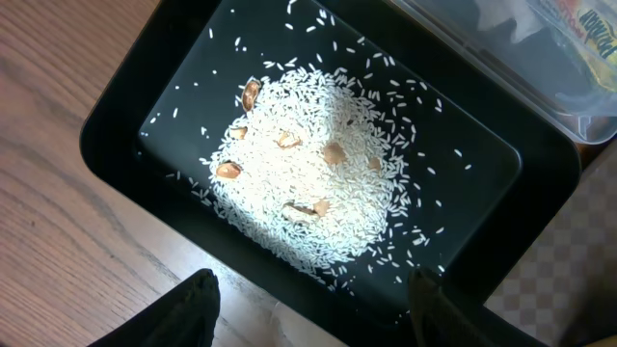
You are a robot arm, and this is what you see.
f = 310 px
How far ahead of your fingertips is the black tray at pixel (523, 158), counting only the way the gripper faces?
13.9 centimeters
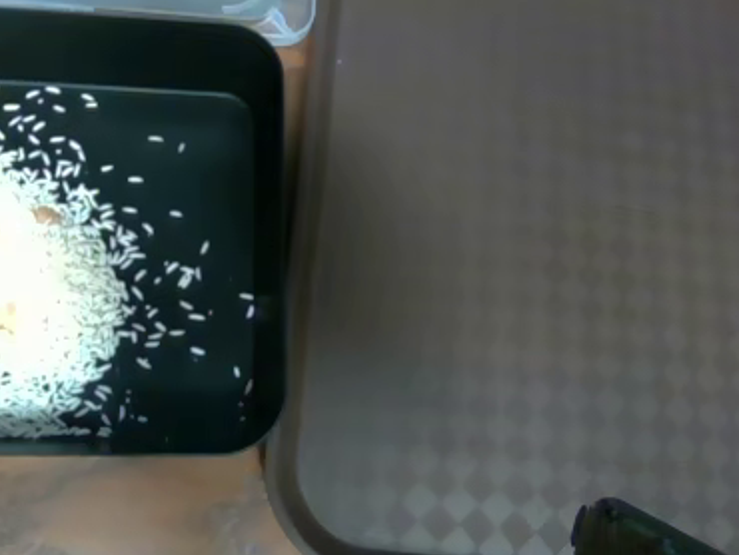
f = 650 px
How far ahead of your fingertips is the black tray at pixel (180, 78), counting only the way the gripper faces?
26.2 centimeters
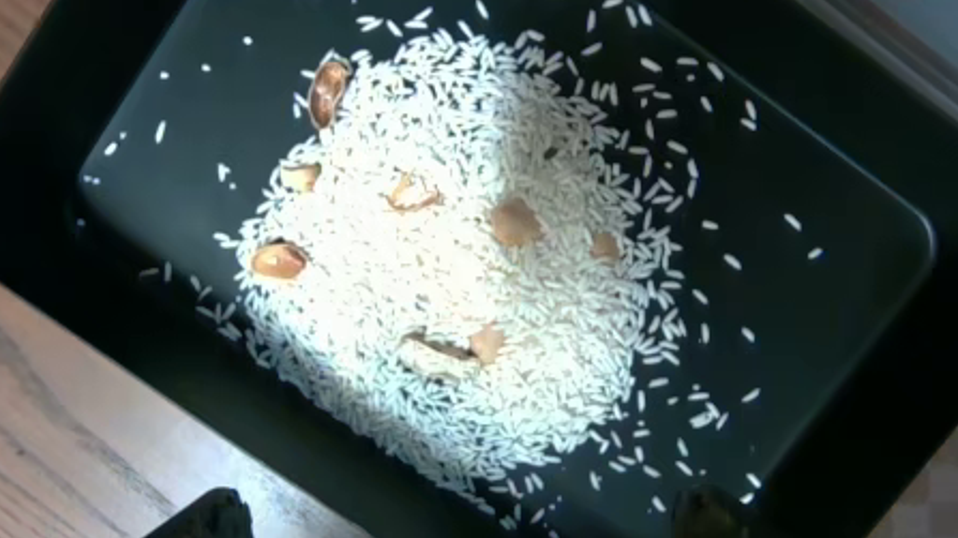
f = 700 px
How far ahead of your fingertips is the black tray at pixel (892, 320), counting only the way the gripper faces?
13.1 centimeters
